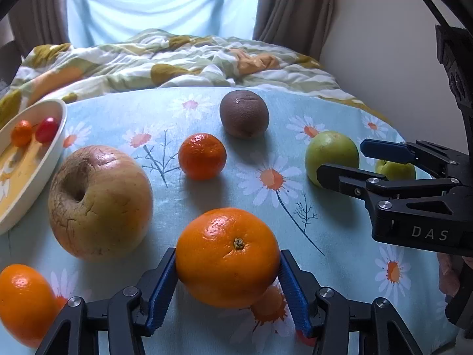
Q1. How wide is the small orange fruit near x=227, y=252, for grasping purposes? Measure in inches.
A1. 2.1

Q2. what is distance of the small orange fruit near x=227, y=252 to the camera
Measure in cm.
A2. 9.2

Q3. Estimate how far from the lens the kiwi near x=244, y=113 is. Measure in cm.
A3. 17.1

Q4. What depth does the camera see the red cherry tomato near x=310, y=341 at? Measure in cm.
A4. 10.7

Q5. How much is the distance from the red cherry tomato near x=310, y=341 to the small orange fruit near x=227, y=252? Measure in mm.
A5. 94

